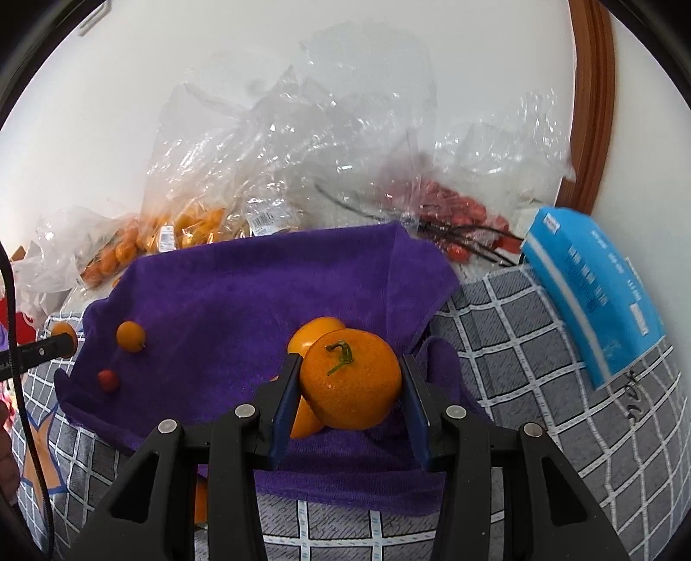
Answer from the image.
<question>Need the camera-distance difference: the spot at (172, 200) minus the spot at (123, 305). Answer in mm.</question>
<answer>The camera's distance to the spot at (172, 200) is greater than its distance to the spot at (123, 305) by 61 mm.</answer>
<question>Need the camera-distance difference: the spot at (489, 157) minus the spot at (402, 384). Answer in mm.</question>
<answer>The camera's distance to the spot at (489, 157) is greater than its distance to the spot at (402, 384) by 162 mm.</answer>
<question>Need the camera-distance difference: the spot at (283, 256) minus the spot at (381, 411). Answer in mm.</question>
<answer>The camera's distance to the spot at (283, 256) is greater than its distance to the spot at (381, 411) by 153 mm.</answer>
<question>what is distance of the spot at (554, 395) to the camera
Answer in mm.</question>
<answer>Looking through the camera, the spot at (554, 395) is about 134 mm away.</answer>
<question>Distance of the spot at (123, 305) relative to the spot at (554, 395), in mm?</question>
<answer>The straight-line distance between the spot at (554, 395) and the spot at (123, 305) is 415 mm.</answer>
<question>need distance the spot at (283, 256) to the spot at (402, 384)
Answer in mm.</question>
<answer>Taking depth into account, the spot at (283, 256) and the spot at (402, 384) are 183 mm apart.</answer>
